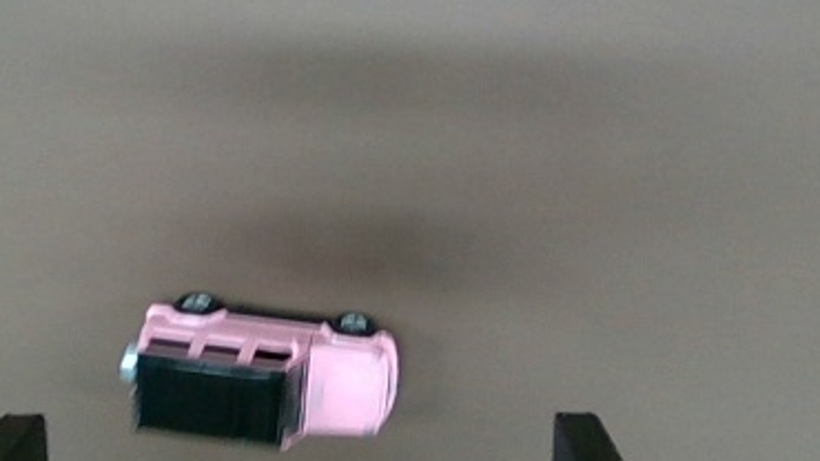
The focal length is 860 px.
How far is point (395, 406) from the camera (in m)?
0.447
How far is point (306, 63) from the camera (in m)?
0.407
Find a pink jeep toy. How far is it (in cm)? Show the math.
Pixel: (240, 373)
Opposite edges: (250, 440), (267, 310)
Span in pixels = √((267 - 250)² + (440 - 310)²) = 131 px
True span ≈ 6.2 cm
Depth = focal length · true span / span in pixels = 860 · 6.2 / 131 = 40.7 cm
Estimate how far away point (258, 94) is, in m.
0.412
